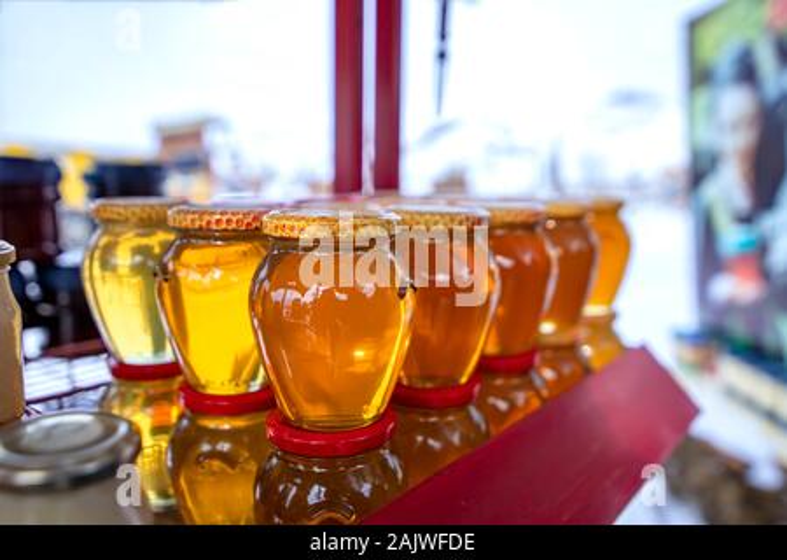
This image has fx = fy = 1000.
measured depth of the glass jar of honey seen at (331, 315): 0.549 m
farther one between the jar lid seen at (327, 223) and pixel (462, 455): pixel (462, 455)
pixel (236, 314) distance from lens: 0.631 m
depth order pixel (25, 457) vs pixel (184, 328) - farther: pixel (184, 328)
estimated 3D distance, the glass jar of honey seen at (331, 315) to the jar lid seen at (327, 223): 0.051 m
